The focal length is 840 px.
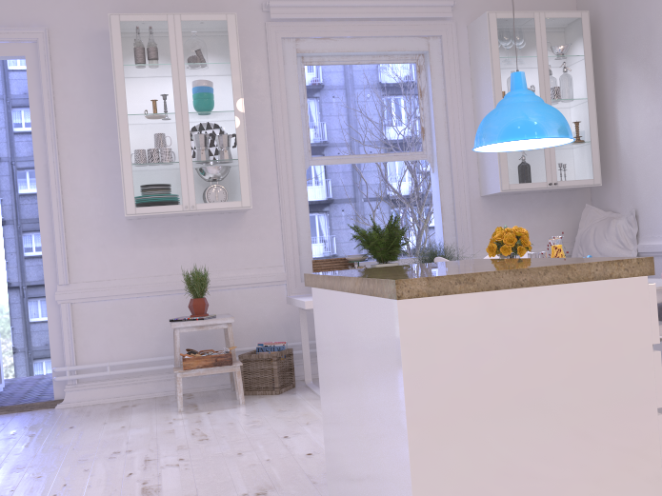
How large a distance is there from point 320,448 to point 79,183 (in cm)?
289

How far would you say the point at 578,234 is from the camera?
6424 mm

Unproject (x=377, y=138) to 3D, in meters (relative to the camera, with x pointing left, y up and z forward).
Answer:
(-0.36, 0.84, 6.44)

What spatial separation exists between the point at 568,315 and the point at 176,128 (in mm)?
4079

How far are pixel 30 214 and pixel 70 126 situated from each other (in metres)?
3.44

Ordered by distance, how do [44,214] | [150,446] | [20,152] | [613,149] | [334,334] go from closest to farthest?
1. [334,334]
2. [150,446]
3. [44,214]
4. [613,149]
5. [20,152]

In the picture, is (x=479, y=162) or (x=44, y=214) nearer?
(x=44, y=214)

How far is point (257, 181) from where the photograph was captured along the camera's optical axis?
6.10 metres

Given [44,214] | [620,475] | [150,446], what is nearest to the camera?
[620,475]

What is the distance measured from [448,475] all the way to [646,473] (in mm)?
506

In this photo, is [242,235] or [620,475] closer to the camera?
[620,475]

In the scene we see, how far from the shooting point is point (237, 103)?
5687 mm

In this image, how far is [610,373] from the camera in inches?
77.8

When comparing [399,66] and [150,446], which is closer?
[150,446]

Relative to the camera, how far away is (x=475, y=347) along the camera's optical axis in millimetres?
1907

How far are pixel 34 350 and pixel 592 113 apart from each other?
20.0 feet

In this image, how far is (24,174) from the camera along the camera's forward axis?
8.97 m

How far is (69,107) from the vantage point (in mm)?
5851

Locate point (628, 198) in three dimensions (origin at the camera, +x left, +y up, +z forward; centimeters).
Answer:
(-219, 37, 612)

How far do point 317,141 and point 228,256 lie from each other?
1107mm

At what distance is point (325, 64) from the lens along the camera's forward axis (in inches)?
250

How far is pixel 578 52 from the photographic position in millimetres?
6213

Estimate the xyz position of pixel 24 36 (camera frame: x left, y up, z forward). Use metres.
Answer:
(2.05, 1.41, 5.78)
